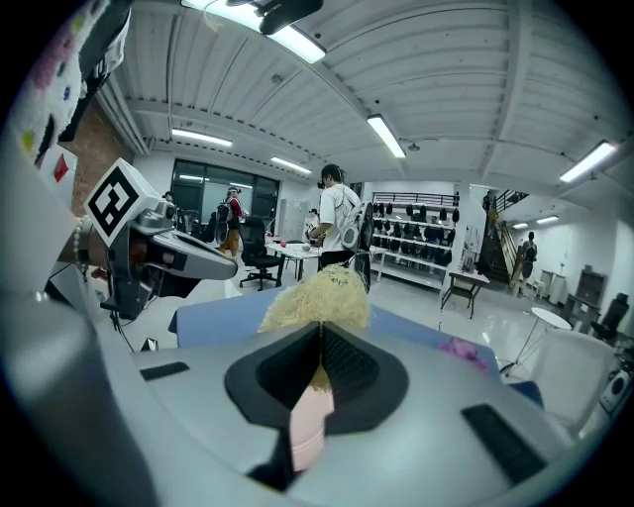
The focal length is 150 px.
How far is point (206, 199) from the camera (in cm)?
359.7
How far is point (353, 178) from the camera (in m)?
4.37
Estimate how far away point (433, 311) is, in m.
1.86
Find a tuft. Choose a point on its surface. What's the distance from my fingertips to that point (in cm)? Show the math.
Where the fingertips would meet: at (313, 318), depth ≈ 10.7 cm
Tuft: at (318, 296), depth ≈ 12.0 cm
Forward = object depth - fingertip depth = 12.0 - 10.7 = 1.3 cm
Right of the fingertips ≈ 0.4 cm
Down from the fingertips ≈ -1.3 cm
Straight-line distance = sqrt(forward^2 + right^2 + down^2) = sqrt(1.3^2 + 0.4^2 + (-1.3)^2) = 1.9 cm
